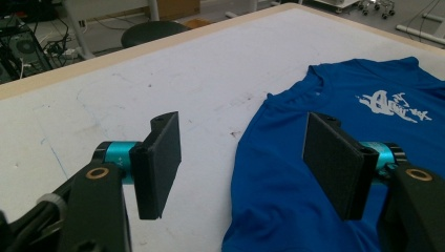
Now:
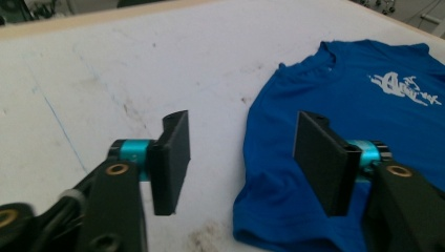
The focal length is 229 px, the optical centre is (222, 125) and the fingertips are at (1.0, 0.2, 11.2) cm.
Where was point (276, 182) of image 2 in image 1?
[262, 217]
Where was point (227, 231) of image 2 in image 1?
out of view
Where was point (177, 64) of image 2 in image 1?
[171, 103]
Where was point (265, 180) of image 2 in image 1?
[251, 216]
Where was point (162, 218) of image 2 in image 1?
out of view
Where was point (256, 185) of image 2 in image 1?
[243, 222]
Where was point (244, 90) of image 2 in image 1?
[233, 124]
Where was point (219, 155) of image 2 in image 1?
[209, 193]
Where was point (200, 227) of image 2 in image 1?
out of view
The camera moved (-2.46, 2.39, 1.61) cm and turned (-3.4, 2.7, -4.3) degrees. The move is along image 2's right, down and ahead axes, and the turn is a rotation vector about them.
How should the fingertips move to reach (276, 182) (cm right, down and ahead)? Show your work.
In image 1: (262, 217)
Lens distortion: small
Without the rotation = (262, 217) rotated by (3.4, -2.7, 4.3) degrees = (244, 203)
Shift in x = 244 - 276 = -32 px
Pixels from centre = 244 - 222 = 22 px
Depth = (focal length * move right - pixels from centre * move ahead) / shift = (229 * (-2.46) - 22 * 1.61) / (-32) = (-563.34 - 35.42) / (-32) = -598.76 / (-32) = 18.7 cm
Right of the camera = (x - centre x) * depth / focal length = (276 - 222) * 18.7 / 229 = 4.4 cm
Down from the camera = (y - centre y) * depth / focal length = (182 - 125) * 18.7 / 229 = 4.7 cm
Offset = (right, down, depth) - fingertips = (4.4, 4.7, 18.7) - (1.0, 0.2, 11.2) = (3.4, 4.5, 7.5) cm
Is that point where the fingertips would close? no
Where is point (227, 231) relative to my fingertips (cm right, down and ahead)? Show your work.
In image 1: out of view, so can't triangulate
Estimated depth ~ 16.6 cm
Right of the camera = (x - centre x) * depth / focal length = (227 - 222) * 16.6 / 229 = 0.4 cm
Down from the camera = (y - centre y) * depth / focal length = (231 - 125) * 16.6 / 229 = 7.7 cm
Offset = (right, down, depth) - fingertips = (0.4, 7.7, 16.6) - (1.0, 0.2, 11.2) = (-0.6, 7.5, 5.4) cm
Is that point where the fingertips would close? no
